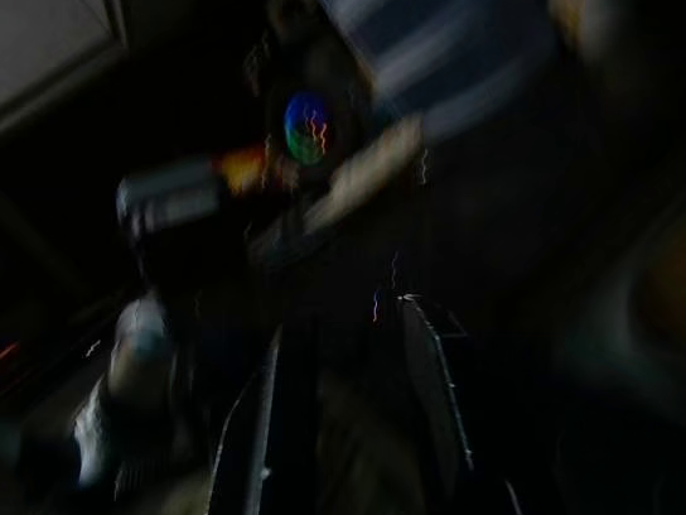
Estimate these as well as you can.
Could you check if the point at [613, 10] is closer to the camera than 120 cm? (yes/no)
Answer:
Yes.
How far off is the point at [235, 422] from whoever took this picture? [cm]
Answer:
7.6 cm.
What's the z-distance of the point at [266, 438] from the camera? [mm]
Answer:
71 mm.
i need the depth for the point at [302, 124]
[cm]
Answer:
83.3 cm.
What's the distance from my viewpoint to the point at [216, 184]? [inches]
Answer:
9.2 in.
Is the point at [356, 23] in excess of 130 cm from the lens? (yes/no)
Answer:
No.
